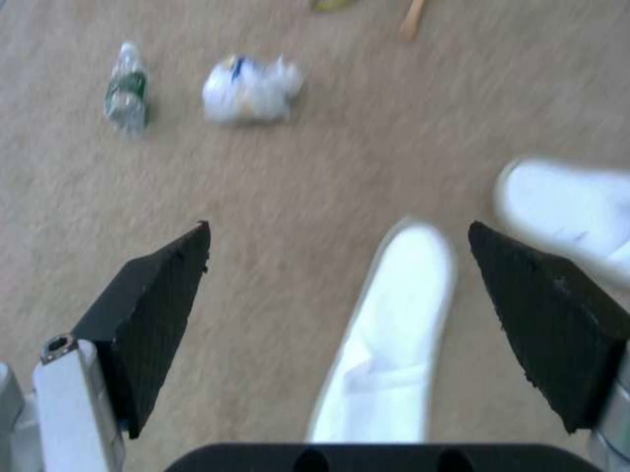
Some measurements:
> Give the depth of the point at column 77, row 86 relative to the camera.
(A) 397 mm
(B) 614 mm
(B) 614 mm
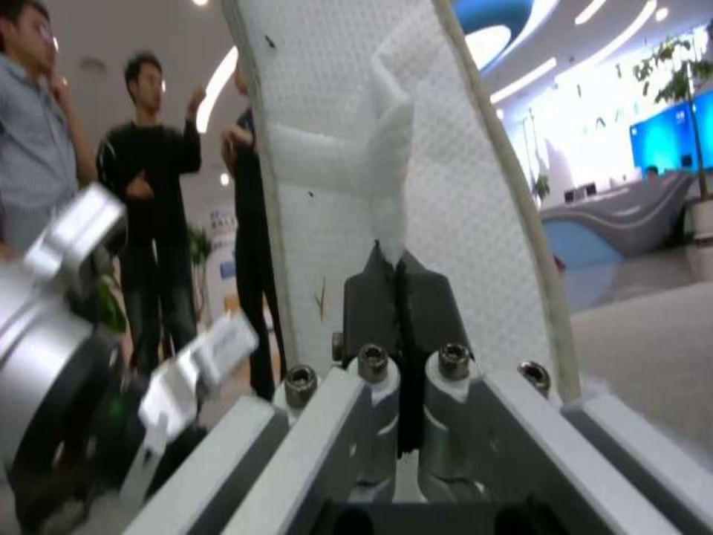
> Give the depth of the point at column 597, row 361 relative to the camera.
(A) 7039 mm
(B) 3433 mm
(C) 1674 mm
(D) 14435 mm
(C) 1674 mm
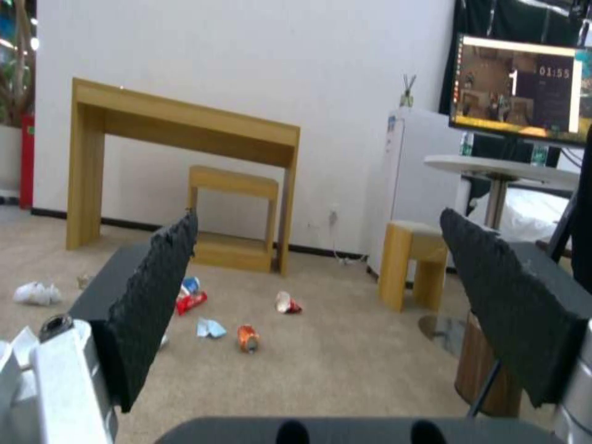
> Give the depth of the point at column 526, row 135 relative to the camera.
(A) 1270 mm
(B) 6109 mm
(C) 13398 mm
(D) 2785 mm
(A) 1270 mm
